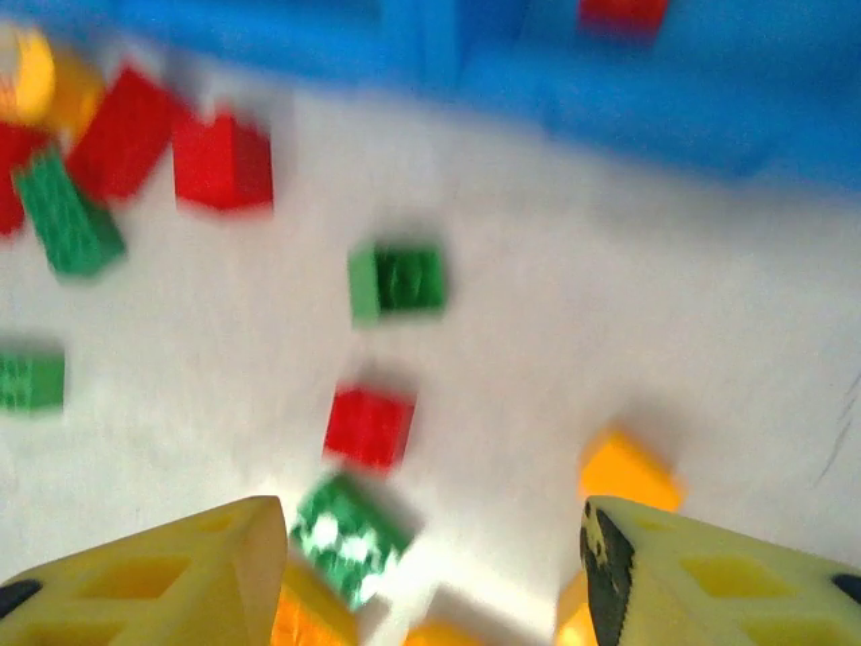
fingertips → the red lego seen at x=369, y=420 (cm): 14
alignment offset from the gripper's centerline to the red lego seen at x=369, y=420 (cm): left 3; down 7
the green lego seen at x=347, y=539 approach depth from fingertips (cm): 10
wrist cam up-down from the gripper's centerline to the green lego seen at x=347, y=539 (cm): down 11
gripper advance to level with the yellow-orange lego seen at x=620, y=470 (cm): 8
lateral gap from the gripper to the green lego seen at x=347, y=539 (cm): left 4
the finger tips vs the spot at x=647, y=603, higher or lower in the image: higher
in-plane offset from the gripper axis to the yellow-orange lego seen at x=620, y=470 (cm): right 7; down 6
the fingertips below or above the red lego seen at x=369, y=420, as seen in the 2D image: below
